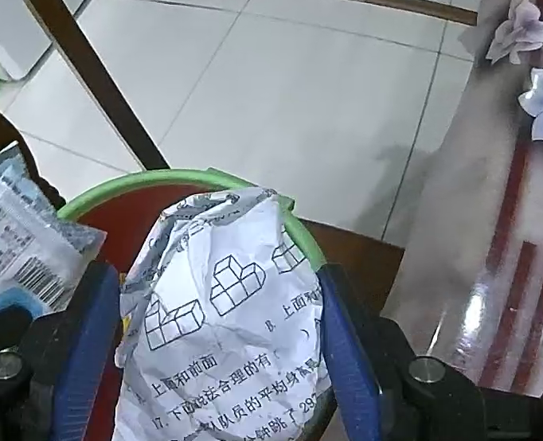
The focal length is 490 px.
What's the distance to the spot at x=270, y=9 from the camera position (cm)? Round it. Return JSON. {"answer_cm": 131}
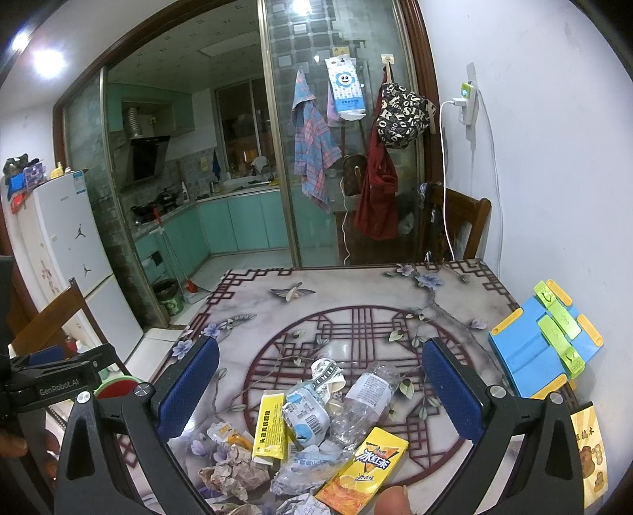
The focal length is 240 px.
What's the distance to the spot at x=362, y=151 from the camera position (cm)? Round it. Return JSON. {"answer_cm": 101}
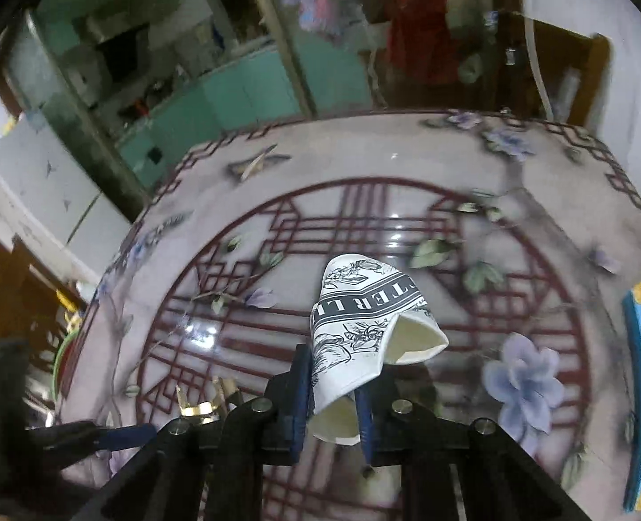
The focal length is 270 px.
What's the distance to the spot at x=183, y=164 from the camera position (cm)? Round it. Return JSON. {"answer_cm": 52}
